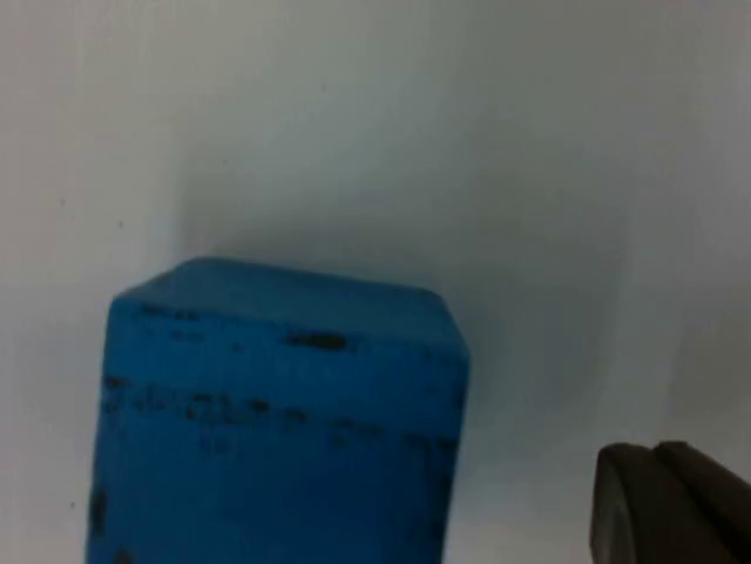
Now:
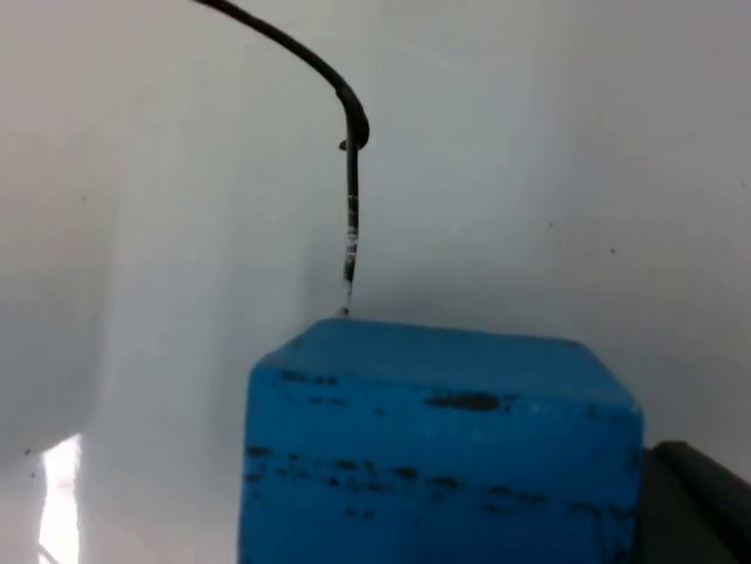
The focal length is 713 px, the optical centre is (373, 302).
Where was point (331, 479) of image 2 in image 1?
moved
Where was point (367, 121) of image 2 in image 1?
out of view
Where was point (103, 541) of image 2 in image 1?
out of view
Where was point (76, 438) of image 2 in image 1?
out of view
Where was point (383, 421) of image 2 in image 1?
moved
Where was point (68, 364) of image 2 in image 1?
out of view
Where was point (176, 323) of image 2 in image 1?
out of view
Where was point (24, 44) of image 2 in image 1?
out of view
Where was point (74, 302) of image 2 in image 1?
out of view
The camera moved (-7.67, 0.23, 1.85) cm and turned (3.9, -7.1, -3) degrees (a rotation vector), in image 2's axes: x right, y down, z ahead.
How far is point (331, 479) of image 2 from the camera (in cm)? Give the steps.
In image 1: it moved, so can't triangulate
Estimated depth ≈ 9.5 cm
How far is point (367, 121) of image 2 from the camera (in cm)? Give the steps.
In image 1: out of view, so can't triangulate
Estimated depth ≈ 14.1 cm
